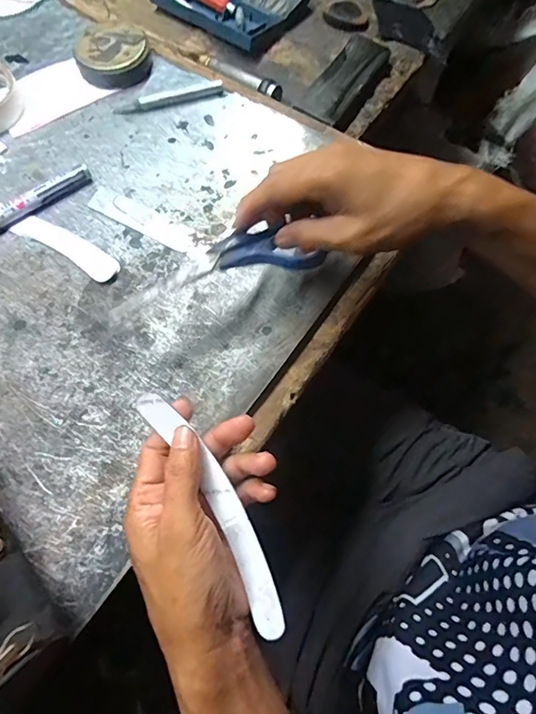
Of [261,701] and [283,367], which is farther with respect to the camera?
[283,367]

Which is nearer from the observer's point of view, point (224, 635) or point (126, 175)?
point (224, 635)

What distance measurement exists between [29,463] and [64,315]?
0.404ft

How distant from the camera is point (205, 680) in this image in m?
0.23

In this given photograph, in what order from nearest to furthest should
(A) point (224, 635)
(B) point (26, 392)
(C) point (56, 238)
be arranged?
1. (A) point (224, 635)
2. (B) point (26, 392)
3. (C) point (56, 238)

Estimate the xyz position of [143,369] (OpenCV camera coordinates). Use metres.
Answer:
(-0.101, 0.010, 0.354)

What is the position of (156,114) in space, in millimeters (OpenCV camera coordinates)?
(-114, -248, 450)

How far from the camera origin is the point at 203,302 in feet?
1.23

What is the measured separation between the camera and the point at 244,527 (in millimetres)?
267

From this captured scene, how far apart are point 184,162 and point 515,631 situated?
1.542 feet

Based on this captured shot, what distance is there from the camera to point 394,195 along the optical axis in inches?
10.71

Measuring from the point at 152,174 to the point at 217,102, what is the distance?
0.363ft

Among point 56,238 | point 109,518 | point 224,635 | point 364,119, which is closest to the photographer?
point 224,635

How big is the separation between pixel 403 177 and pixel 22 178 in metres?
0.36

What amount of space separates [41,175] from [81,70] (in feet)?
0.44

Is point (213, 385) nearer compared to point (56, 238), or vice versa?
point (213, 385)

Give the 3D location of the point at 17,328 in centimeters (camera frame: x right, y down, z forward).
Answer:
(-20.8, -2.4, 36.5)

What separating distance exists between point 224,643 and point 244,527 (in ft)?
0.20

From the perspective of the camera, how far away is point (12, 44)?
19.22 inches

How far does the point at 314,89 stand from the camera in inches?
19.02

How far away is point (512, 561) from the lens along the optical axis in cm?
31.8

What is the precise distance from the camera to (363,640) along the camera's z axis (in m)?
0.41

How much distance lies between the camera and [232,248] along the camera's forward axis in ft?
1.08
